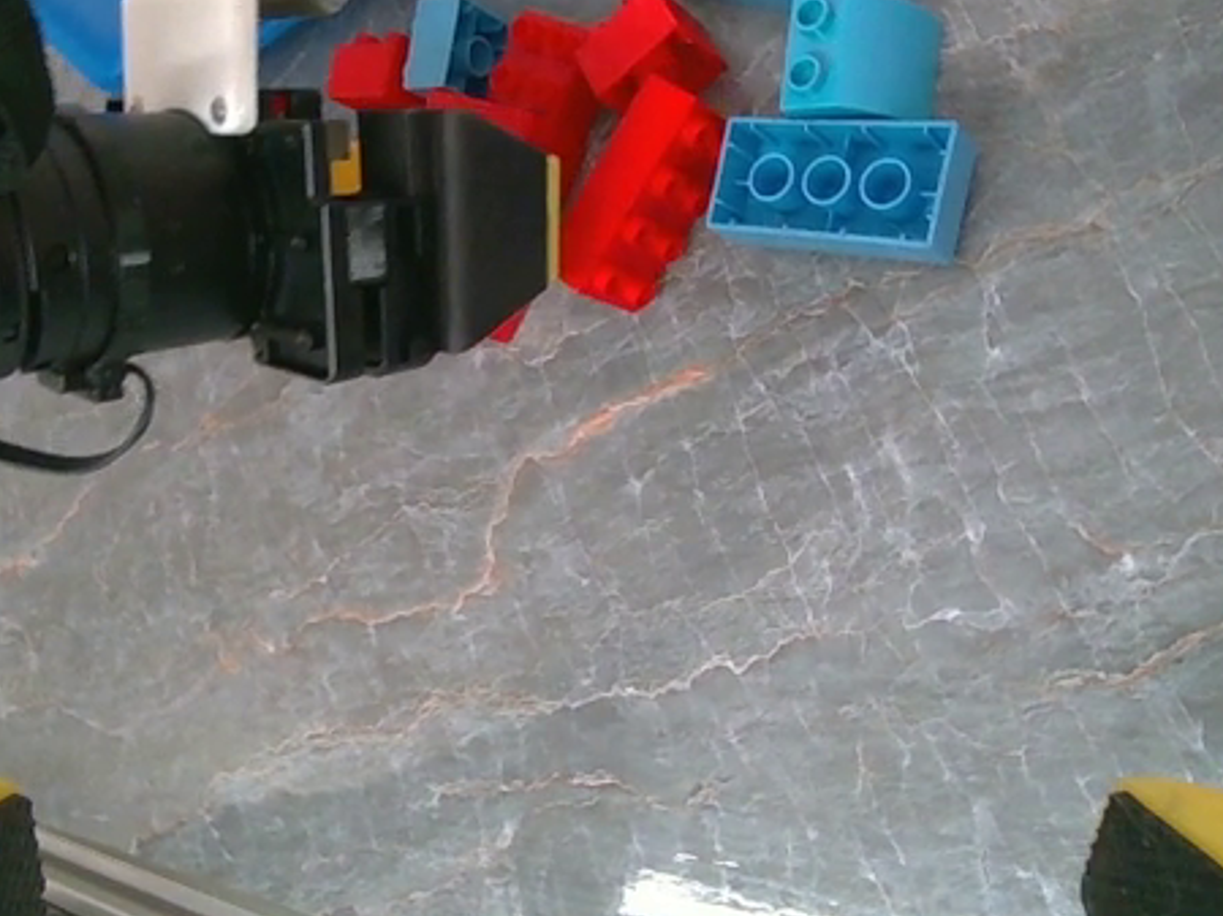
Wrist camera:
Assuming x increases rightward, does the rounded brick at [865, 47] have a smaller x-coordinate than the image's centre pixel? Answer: No.
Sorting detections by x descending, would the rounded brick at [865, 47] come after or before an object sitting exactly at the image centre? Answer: Before.
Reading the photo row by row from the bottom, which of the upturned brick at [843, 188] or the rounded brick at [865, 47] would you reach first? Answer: The upturned brick.
